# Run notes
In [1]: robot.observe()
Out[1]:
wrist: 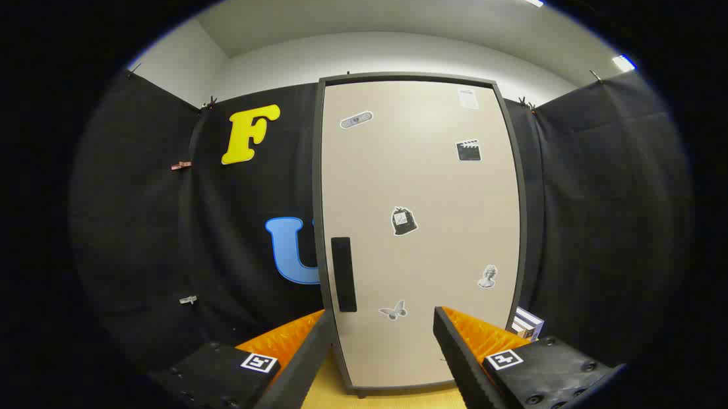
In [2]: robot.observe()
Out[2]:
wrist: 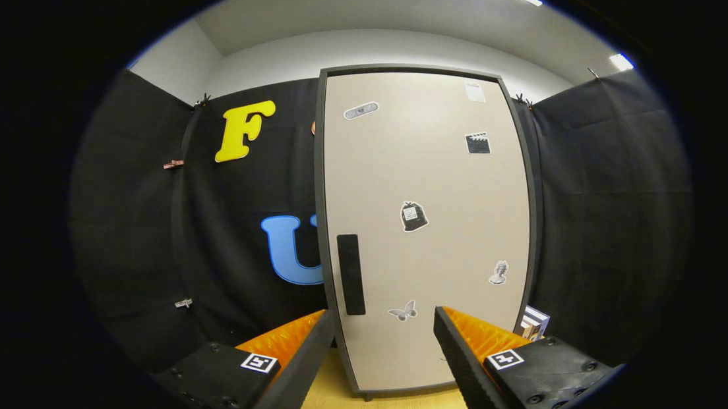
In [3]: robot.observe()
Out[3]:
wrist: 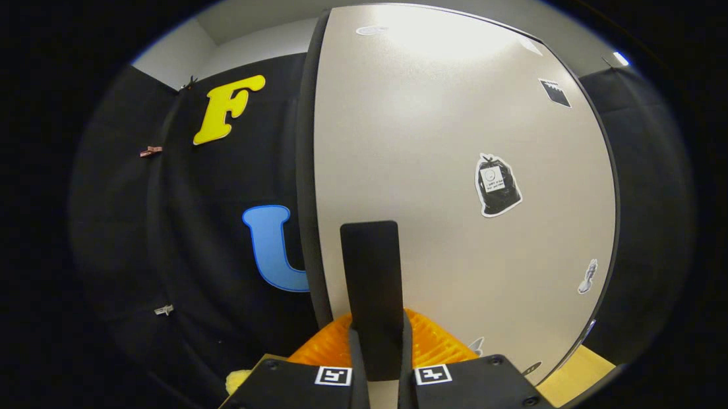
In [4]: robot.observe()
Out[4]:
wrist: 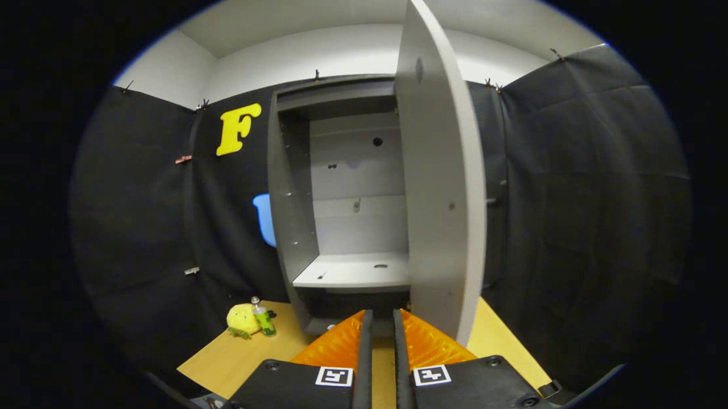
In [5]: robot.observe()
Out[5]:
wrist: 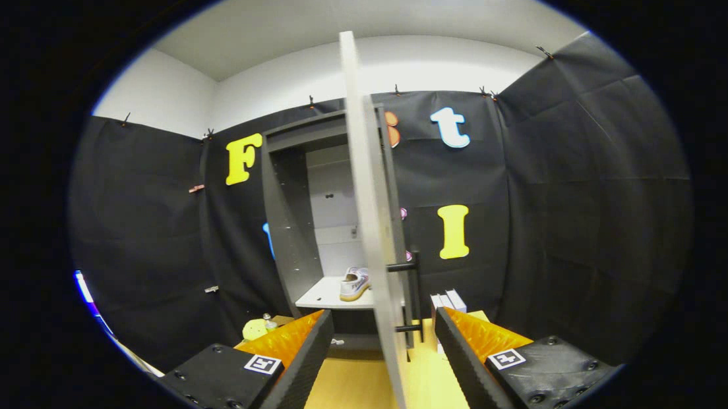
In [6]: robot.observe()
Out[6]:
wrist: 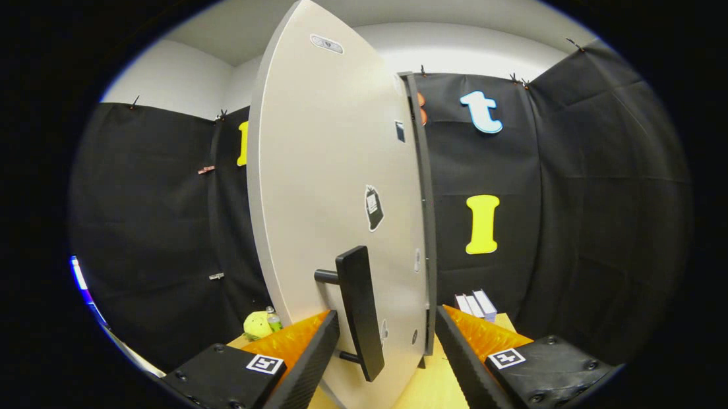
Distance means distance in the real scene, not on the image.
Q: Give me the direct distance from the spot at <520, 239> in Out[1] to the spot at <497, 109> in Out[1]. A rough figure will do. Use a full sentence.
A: Measured point to point, the spot at <520, 239> in Out[1] and the spot at <497, 109> in Out[1] are 287 mm apart.
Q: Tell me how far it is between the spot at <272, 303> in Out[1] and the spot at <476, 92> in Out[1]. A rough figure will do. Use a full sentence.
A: The real-world distance between the spot at <272, 303> in Out[1] and the spot at <476, 92> in Out[1] is approximately 1003 mm.
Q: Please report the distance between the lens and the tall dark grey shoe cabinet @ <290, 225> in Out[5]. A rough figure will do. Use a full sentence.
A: The z-distance from the camera to the tall dark grey shoe cabinet @ <290, 225> in Out[5] is 691 mm.
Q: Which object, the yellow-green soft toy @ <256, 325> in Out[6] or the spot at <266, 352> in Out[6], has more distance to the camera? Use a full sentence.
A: When the yellow-green soft toy @ <256, 325> in Out[6] and the spot at <266, 352> in Out[6] are compared by camera distance, the farther is the yellow-green soft toy @ <256, 325> in Out[6].
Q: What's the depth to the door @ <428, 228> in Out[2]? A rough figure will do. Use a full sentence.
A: The estimated depth of the door @ <428, 228> in Out[2] from the camera is 304 mm.
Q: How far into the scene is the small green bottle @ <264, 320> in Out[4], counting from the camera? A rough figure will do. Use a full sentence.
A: From where the picture was taken, the small green bottle @ <264, 320> in Out[4] is about 585 mm away.
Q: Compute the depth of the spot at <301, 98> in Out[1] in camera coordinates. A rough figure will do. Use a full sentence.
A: The distance between the lens and the spot at <301, 98> in Out[1] is 843 mm.
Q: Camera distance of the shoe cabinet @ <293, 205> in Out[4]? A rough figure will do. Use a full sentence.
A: The camera sees the shoe cabinet @ <293, 205> in Out[4] at a depth of 598 mm.
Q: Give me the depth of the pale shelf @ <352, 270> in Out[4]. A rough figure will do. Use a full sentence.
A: From the lens, the pale shelf @ <352, 270> in Out[4] is about 580 mm away.
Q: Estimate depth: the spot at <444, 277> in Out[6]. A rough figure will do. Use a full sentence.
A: The z-distance from the camera to the spot at <444, 277> in Out[6] is 903 mm.
